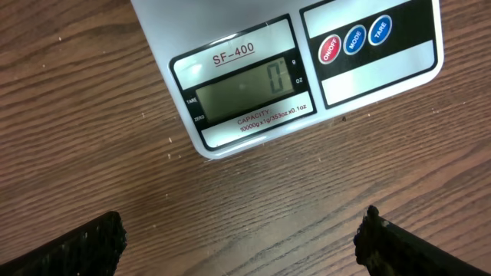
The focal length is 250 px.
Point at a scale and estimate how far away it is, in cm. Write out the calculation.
Pixel: (273, 64)
Opposite edges: (164, 79), (431, 79)
Apparent span = 431 - 164 = 267 px
Real span ~ 15.2 cm
Distance from the camera = focal length * real span / apparent span = 250 * 15.2 / 267 = 14.2 cm
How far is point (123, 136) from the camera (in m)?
0.159
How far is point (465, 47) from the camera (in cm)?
15.5
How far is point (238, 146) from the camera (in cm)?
14.8
